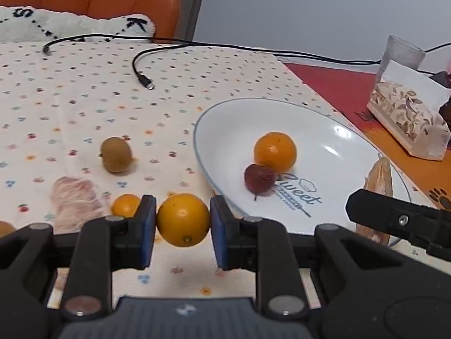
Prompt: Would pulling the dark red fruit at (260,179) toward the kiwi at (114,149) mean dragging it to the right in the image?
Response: no

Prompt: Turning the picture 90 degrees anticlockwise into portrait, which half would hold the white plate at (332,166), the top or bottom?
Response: top

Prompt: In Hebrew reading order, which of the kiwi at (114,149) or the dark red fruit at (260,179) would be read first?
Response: the dark red fruit

